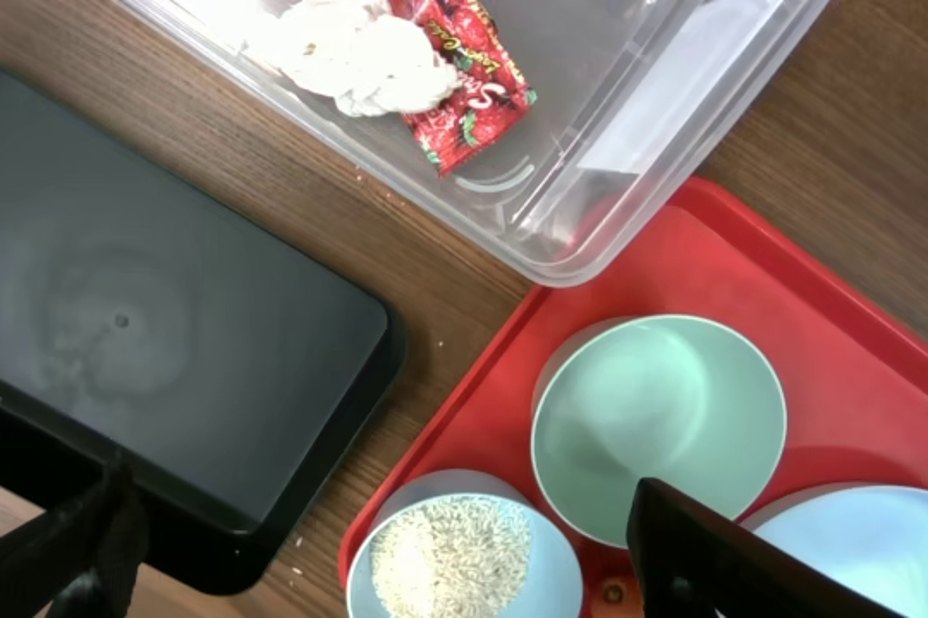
Along the image's vertical axis, the black tray located at (265, 397) is displaced from the red wrapper located at (456, 129) in this direction: down.
To come in line with the gripper, the red wrapper located at (456, 129) has to travel across the image to the left.
In the image, the red wrapper located at (456, 129) is, relative to the bowl located at (657, 397), on the left.
